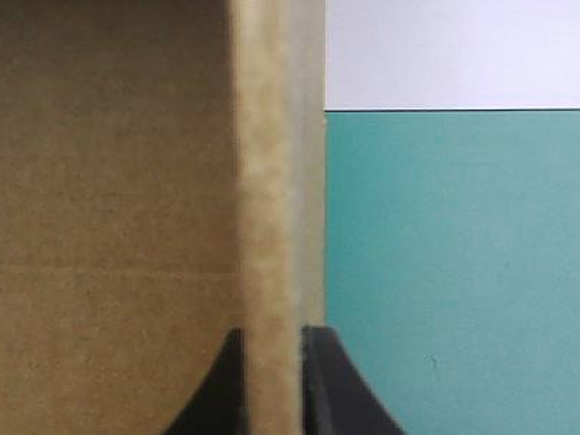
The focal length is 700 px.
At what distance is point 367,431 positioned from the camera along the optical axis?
3.42 inches

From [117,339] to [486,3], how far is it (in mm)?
476

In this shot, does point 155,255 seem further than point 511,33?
No

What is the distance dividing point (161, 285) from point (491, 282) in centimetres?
35.0

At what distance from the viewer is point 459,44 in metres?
0.562

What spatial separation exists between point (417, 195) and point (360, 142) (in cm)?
6.8

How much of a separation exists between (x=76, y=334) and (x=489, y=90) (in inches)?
16.93

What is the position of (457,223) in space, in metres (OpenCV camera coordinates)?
(0.122, 0.005, 0.517)

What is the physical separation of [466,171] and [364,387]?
45.7 centimetres

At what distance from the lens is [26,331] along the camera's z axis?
7.60 inches

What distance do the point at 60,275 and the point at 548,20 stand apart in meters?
0.477

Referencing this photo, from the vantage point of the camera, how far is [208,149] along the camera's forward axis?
18.3cm

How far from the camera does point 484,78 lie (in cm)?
54.7

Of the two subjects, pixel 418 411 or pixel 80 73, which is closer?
pixel 80 73

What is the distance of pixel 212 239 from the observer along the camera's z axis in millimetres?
186

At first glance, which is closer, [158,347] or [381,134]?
[158,347]

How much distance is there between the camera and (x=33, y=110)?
0.604 feet

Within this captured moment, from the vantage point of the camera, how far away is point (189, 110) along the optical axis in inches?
7.16

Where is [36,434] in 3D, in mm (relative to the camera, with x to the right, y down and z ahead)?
(-70, 60, 196)

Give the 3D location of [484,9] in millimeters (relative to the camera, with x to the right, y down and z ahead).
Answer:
(156, -168, 567)

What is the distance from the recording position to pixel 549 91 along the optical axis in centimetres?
53.1
